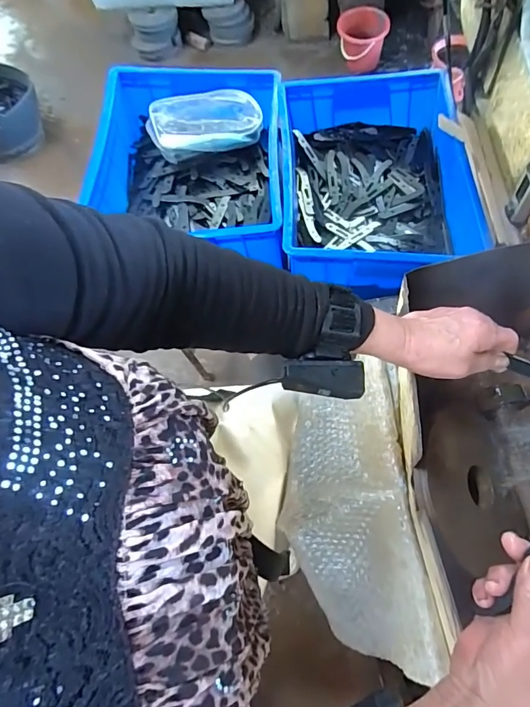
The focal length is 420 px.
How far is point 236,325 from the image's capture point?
1.105 feet

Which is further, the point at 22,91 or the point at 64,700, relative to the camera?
the point at 22,91

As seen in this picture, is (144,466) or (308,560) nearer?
(144,466)

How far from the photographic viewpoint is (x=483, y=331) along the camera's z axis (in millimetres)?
360

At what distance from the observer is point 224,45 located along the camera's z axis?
199.3 centimetres

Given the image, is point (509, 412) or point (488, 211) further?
point (488, 211)

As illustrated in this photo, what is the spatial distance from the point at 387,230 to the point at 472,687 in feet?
2.075

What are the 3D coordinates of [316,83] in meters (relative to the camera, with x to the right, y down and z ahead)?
(0.105, -0.485, 0.760)

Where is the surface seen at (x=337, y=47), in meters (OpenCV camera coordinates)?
(0.342, -1.332, 1.823)

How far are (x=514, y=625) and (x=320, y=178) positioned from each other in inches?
28.20

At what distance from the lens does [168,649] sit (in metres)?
0.196

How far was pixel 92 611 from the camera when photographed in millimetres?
183

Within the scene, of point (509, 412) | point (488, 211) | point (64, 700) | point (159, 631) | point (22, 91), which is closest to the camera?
point (64, 700)

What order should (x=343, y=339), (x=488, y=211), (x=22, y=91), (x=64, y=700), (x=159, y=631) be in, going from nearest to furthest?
(x=64, y=700), (x=159, y=631), (x=343, y=339), (x=488, y=211), (x=22, y=91)

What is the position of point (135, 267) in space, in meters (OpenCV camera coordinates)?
(-0.075, -0.053, 0.281)

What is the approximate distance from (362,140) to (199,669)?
0.834 meters

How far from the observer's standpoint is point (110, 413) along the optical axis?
21.7 centimetres

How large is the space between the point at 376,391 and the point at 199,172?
21.39 inches

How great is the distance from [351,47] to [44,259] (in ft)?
6.714

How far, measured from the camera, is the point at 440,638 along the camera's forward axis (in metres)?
0.405

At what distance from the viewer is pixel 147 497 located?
0.688 feet

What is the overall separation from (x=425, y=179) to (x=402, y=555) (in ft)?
2.075

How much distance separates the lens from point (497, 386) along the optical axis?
1.701ft
